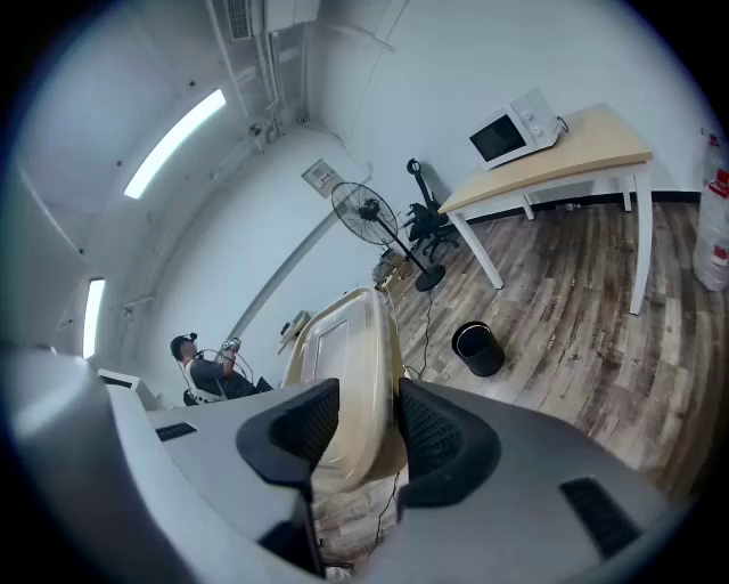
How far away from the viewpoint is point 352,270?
2.949 metres

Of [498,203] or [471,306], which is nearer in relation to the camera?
[471,306]

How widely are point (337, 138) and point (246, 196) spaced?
185.3 centimetres

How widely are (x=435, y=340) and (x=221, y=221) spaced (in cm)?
338.1

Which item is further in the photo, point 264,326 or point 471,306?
point 264,326

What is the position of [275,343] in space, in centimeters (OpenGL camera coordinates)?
(-160.1, -83.5, -272.7)

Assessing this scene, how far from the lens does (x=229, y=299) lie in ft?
7.873

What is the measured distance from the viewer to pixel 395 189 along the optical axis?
264.1 centimetres

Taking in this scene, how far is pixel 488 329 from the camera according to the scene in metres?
0.812

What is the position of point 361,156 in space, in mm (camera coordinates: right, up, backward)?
(-114, 2322, -2477)

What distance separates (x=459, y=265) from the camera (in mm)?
1775

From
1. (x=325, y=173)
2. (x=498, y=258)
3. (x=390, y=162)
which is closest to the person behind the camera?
(x=498, y=258)

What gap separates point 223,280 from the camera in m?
2.330

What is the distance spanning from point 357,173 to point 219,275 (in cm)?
285.4

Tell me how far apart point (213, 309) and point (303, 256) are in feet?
5.878

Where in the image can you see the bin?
[477, 349]

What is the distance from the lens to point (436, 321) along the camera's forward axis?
149.6 centimetres

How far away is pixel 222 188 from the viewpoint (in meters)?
2.079
